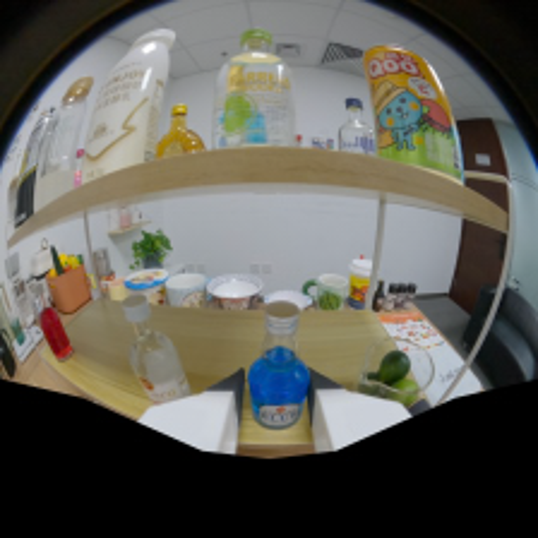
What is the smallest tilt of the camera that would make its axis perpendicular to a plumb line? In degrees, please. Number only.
20
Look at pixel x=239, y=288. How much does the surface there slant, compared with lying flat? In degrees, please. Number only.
21
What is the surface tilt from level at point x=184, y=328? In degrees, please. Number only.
0
